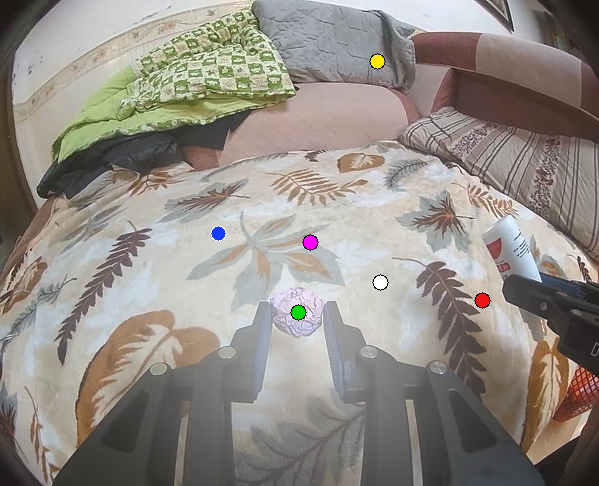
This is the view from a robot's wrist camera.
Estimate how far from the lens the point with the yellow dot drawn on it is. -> About 60.7 cm
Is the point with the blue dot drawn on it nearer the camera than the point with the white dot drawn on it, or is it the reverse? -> The point with the white dot drawn on it
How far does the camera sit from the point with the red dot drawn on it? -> About 17.2 cm
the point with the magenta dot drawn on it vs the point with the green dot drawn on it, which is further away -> The point with the magenta dot drawn on it
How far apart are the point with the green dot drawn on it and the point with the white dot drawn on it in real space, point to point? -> About 12.8 cm
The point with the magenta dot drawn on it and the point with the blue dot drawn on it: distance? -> About 11.4 cm
